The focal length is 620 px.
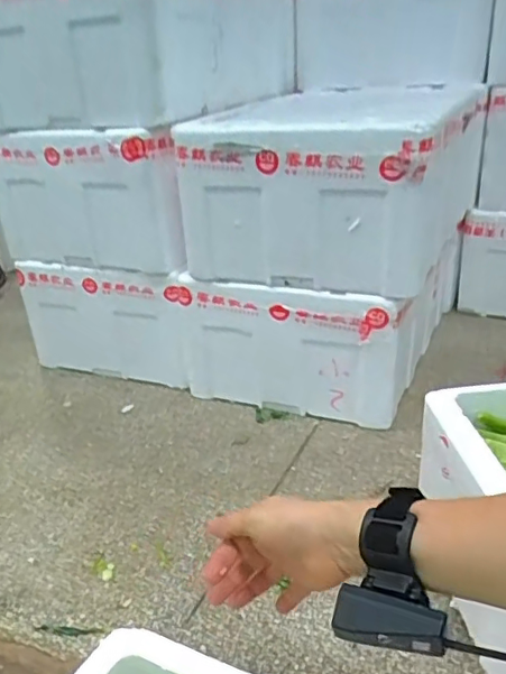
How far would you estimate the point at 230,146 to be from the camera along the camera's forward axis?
1.057 metres

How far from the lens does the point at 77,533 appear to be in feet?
3.074

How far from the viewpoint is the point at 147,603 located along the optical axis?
31.47 inches

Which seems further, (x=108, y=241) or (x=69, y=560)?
(x=108, y=241)

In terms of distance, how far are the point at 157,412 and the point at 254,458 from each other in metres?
0.264

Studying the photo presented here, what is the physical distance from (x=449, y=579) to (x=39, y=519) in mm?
765

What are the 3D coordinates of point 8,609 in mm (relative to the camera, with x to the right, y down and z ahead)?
(-329, 366, 798)

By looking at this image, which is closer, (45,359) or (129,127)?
(129,127)

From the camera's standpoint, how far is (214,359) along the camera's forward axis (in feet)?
4.128

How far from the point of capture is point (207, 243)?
1160 mm

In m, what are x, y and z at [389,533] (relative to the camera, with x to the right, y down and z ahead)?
(0.089, 0.128, 0.398)

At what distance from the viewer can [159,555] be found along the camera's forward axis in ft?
2.895

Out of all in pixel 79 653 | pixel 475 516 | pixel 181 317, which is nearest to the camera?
pixel 475 516

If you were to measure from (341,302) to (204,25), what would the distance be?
60.1cm

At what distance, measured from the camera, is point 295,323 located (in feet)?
3.716

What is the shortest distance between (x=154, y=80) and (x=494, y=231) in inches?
33.35

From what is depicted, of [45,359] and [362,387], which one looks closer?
[362,387]

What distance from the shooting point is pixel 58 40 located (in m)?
1.152

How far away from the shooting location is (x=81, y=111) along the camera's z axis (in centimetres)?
120.1

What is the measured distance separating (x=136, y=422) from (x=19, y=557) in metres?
0.399

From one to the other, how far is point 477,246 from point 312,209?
644 millimetres

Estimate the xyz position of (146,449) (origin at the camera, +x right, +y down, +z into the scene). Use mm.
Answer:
(-199, 210, 1144)

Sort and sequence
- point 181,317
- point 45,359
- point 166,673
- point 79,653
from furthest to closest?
point 45,359, point 181,317, point 79,653, point 166,673
